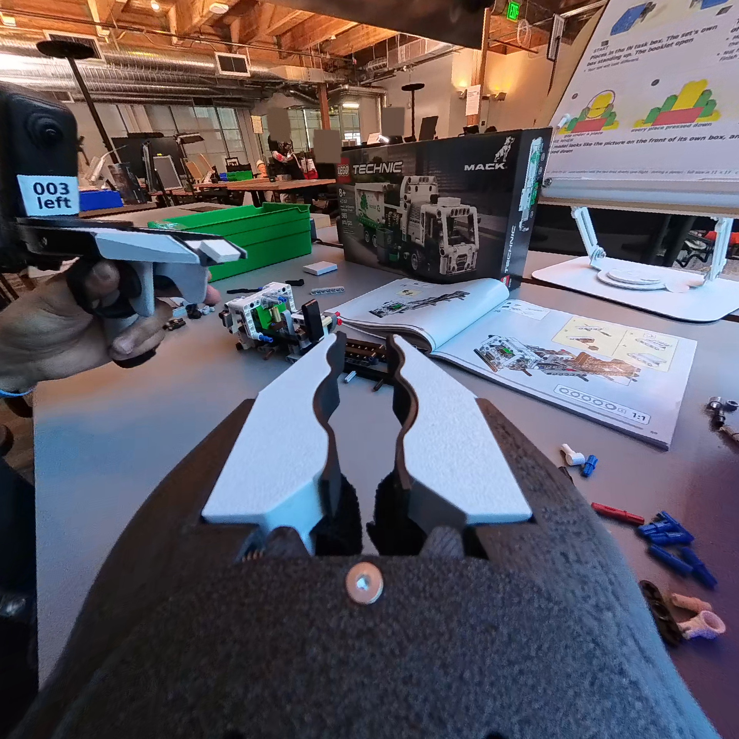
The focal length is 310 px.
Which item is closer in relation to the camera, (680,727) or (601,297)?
(680,727)

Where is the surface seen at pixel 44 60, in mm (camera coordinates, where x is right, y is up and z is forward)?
(-4526, 4311, 4322)

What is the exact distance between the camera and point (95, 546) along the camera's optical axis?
0.184 m

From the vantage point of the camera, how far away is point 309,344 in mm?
332

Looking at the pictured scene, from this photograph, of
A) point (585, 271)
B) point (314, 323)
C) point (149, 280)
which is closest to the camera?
point (149, 280)

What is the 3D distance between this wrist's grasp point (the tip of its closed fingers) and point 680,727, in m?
0.134

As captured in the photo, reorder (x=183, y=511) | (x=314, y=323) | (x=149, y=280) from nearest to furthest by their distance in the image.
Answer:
(x=183, y=511) → (x=149, y=280) → (x=314, y=323)

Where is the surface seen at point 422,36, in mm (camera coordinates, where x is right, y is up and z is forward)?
(825, 5149, 4798)

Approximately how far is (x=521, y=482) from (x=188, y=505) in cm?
7.3

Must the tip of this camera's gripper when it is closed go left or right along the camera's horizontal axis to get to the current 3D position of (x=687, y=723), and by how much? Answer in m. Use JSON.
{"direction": "right", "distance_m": 0.041}

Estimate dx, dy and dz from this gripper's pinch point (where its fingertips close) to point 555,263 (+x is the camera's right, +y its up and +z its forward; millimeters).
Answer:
(326, 170, 389)

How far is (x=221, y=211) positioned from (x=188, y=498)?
33.46 inches

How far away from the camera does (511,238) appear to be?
1.299ft

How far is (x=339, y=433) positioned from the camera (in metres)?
0.245

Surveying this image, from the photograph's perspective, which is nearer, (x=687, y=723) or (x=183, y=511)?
(x=687, y=723)

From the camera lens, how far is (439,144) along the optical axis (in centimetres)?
40.2

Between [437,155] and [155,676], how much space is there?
0.504m

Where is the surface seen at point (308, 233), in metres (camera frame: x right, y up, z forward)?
(-0.139, 0.310, 0.708)

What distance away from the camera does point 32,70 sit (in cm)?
431.8

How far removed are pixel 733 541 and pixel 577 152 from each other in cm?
42.5

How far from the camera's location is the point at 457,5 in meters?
4.809

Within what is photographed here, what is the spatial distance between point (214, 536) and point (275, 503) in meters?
0.012

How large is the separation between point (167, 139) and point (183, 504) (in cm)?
543.0

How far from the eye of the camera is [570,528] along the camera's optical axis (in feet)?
0.200

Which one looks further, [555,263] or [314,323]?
[555,263]

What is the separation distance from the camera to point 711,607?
13.3 cm

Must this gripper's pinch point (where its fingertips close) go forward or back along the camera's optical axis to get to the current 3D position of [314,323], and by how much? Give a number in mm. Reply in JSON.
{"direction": "forward", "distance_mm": 143}
